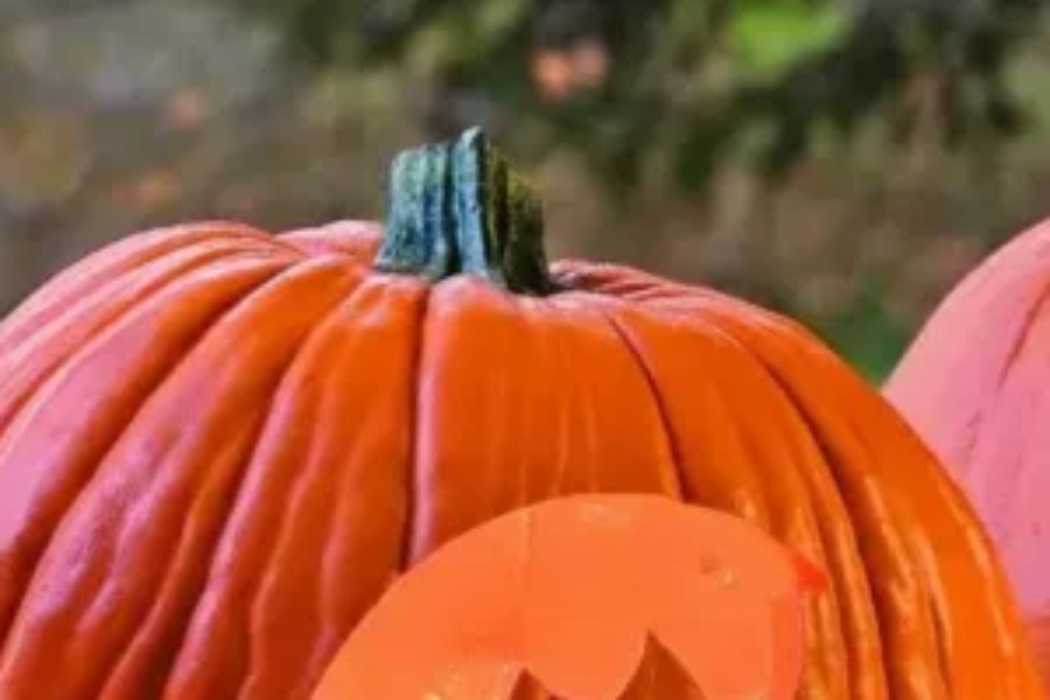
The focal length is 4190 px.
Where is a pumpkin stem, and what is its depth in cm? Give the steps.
Location: (463, 218)
Edge pixels: (393, 176), (547, 264)
Size in the image = √((547 − 393)² + (264 − 176)²) = 177 px
Actual size ≈ 4.8 cm
Depth = focal length × actual size / size in the image = 4190 × 4.8 / 177 = 113.6 cm
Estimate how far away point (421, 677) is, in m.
1.054
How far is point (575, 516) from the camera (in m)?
1.067
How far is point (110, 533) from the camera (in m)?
1.069
